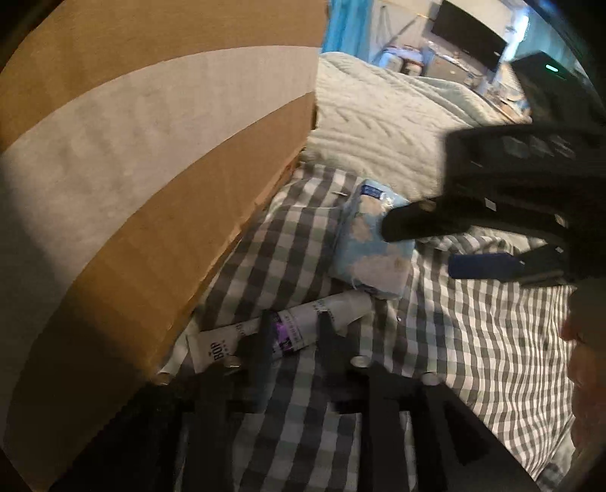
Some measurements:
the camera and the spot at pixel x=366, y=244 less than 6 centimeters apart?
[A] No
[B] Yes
A

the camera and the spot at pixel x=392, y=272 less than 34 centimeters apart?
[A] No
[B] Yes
B

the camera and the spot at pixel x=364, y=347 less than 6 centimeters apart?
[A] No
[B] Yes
A

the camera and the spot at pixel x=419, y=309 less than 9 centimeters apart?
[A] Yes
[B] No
B

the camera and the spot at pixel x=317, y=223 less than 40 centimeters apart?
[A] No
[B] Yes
B

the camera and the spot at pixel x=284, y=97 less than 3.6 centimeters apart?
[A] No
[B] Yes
A

